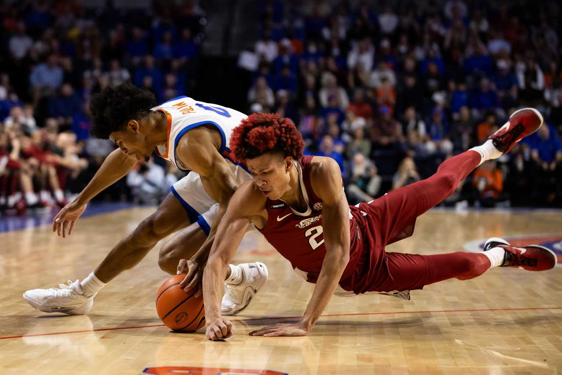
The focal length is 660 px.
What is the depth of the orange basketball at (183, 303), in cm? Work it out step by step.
Edges: (180, 274), (180, 332)
Physical size ≈ 30.2 cm
Apparent size = 332 - 274 = 58 px
Distance = focal length * physical size / apparent size = 660 * 30.2 / 58 = 343.7 cm
